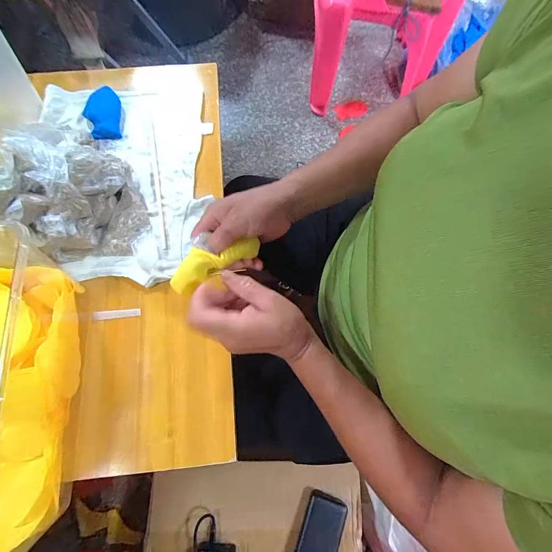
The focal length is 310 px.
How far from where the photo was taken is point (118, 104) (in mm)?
475

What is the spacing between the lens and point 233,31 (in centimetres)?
119.8

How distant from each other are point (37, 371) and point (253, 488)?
54.1cm

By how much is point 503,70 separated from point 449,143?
0.05m

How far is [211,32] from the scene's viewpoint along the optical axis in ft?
3.85

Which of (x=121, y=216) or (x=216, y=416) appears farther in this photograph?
(x=121, y=216)

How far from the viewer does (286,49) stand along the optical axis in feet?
3.93

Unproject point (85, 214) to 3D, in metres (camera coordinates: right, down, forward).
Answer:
(-0.246, -0.079, 0.395)

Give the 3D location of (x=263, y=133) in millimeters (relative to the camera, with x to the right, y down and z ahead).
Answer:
(-44, -499, 1073)

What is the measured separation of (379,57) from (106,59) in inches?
37.78

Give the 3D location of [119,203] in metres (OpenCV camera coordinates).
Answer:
(-0.214, -0.099, 0.417)

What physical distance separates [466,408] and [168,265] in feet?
1.17

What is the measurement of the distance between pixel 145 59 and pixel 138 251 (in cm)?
117.1

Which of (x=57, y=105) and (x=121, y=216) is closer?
(x=121, y=216)

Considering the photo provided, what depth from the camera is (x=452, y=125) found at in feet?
0.73

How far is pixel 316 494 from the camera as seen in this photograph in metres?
0.60

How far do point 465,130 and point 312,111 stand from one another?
101.2 cm

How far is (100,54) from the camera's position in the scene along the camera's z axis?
2.380 feet

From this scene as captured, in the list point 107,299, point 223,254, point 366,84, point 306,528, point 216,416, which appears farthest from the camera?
point 366,84

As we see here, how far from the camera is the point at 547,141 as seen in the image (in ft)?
0.53

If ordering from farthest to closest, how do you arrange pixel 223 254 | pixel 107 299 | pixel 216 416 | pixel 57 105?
1. pixel 57 105
2. pixel 107 299
3. pixel 216 416
4. pixel 223 254

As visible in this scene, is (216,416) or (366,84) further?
(366,84)

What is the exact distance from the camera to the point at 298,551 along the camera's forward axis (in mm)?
568
